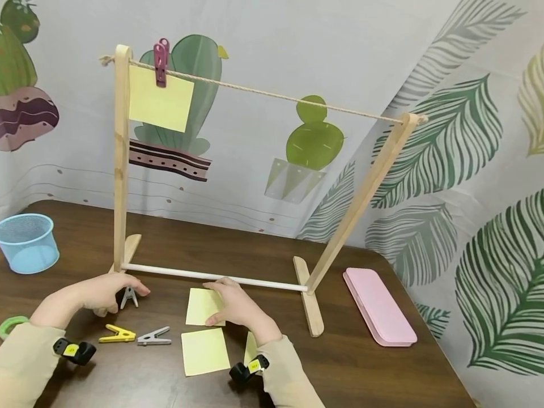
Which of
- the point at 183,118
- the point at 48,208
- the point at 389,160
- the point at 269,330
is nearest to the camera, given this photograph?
the point at 183,118

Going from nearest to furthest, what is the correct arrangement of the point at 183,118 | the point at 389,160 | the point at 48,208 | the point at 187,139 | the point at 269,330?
the point at 183,118 < the point at 389,160 < the point at 269,330 < the point at 187,139 < the point at 48,208

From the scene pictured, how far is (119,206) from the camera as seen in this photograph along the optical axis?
417 mm

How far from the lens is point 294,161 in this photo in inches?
23.79

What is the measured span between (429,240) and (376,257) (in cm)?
16.2

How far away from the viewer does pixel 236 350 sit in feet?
1.569

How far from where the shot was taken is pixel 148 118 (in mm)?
346

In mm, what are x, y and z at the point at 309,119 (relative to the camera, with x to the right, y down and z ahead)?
(74, -186, 538)

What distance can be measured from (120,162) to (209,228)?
0.400m

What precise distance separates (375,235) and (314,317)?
1.170ft

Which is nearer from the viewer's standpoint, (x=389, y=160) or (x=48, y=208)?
(x=389, y=160)

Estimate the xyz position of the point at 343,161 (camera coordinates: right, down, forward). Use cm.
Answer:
(16.0, -10.7, 62.7)

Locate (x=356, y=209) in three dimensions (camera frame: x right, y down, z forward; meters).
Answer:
(0.141, 0.010, 0.468)

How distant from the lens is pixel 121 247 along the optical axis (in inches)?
19.10

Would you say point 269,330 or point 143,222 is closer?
point 269,330

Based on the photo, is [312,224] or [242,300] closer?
[242,300]

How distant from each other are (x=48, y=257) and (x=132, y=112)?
0.399 meters

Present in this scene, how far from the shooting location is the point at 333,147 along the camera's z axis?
58.7cm

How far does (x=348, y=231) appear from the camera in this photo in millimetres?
498

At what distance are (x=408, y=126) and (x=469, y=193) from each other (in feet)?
1.260

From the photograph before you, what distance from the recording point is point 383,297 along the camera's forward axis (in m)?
0.660

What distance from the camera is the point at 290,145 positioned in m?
0.579

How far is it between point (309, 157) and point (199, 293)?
0.398 metres
